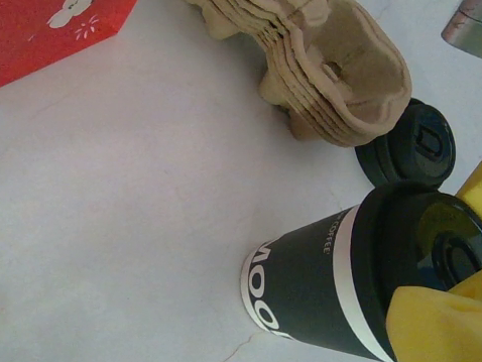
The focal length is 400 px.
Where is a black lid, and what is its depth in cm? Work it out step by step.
Position in the image: (416, 151)
Edge pixels: (376, 186), (448, 123)
Apparent span = sqrt((448 - 376)**2 + (186 - 123)**2) = 96 px
True span ~ 8.7 cm
Depth = focal length * true span / apparent span = 400 * 8.7 / 96 = 36.2 cm
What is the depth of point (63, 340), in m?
0.209
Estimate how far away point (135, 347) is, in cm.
22.5
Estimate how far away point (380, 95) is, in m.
0.303
